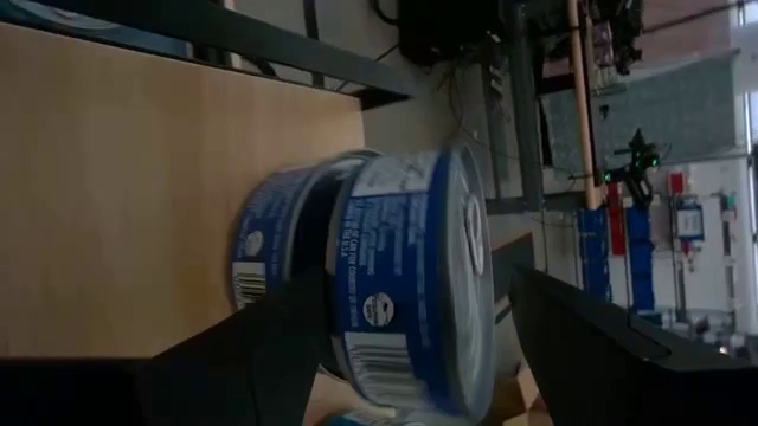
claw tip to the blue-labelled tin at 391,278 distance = 0.013m.
